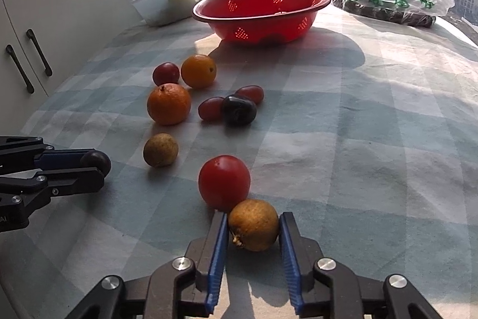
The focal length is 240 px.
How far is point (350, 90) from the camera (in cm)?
20.5
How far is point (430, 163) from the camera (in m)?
0.141
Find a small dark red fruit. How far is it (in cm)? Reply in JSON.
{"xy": [165, 72], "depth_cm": 23.9}
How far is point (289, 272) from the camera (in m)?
0.086
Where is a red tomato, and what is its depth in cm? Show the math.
Position in the image: (224, 176)
Opposite edges: (202, 198), (245, 165)
Size in the image = sqrt((245 - 202)**2 + (198 - 165)**2) = 54 px
Physical size ~ 3.1 cm
Distance = focal length * physical size / size in the image = 240 * 3.1 / 54 = 13.8 cm
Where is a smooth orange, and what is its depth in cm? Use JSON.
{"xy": [170, 100], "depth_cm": 18.6}
